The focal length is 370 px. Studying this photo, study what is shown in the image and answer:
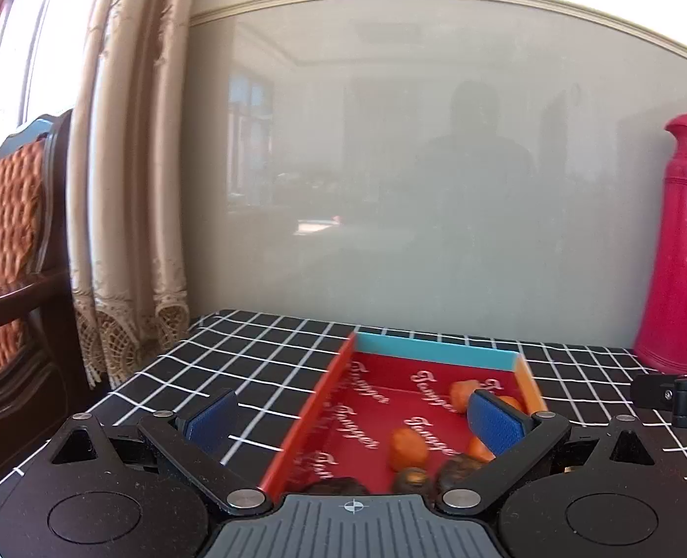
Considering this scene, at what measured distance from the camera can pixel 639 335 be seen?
42.8 centimetres

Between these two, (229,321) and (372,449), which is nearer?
(372,449)

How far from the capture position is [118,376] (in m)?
0.510

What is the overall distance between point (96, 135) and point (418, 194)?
496 millimetres

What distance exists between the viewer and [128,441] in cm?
7.8

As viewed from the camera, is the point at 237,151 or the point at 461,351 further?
the point at 237,151

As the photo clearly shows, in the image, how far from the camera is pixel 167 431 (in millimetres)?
81

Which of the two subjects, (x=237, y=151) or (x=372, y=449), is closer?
(x=372, y=449)

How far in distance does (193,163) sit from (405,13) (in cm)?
43.1

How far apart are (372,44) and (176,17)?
324 mm

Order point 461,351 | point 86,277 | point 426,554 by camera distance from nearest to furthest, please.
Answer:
point 426,554, point 461,351, point 86,277

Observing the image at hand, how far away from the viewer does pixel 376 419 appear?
30.4cm

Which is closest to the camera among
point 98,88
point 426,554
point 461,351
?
point 426,554

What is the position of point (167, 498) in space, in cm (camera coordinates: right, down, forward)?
(-3.3, 4.0, 5.4)

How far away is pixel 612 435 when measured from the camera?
0.070m

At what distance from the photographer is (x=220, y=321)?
510 mm

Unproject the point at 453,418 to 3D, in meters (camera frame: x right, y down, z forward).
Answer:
(0.100, 0.126, 0.306)

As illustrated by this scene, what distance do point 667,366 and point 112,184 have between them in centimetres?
85.7

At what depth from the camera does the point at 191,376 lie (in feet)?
1.179

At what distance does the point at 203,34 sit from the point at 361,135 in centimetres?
37.2

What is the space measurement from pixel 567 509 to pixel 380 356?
30.5 centimetres

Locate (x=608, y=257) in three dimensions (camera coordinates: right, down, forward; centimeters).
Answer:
(40.6, -4.0, 45.9)

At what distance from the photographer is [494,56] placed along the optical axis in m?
0.439
